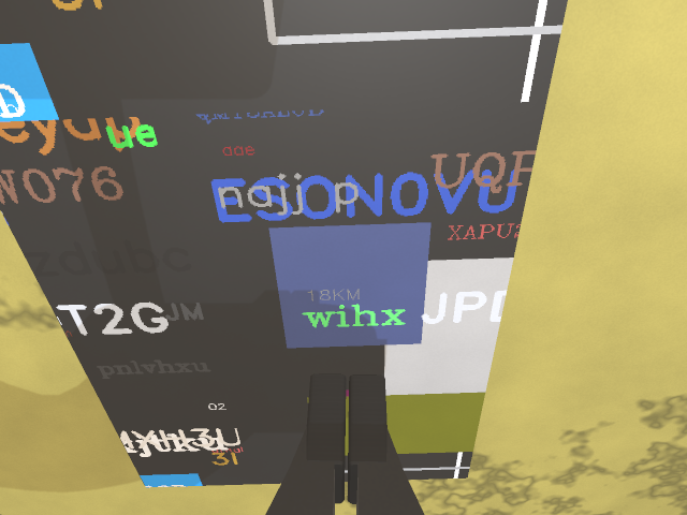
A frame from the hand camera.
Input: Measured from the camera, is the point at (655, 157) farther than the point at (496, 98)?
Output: yep
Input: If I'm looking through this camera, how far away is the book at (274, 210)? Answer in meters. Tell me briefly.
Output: That's 0.166m.
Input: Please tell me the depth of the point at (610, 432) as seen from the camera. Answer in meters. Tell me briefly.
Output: 0.282m, roughly.
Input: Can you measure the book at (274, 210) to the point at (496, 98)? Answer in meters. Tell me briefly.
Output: It's about 0.068m.
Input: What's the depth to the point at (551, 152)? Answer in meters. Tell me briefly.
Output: Its depth is about 0.179m.
